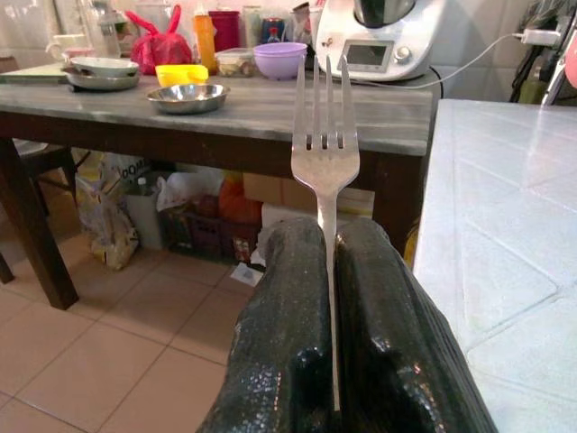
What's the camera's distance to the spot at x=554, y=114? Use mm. 658 mm.
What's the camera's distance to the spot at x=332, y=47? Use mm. 903 mm.
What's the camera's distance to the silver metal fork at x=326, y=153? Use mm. 127 mm.
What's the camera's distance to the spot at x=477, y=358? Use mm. 190 mm.
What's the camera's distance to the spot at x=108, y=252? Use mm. 1384 mm.
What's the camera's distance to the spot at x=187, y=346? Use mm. 1090 mm.
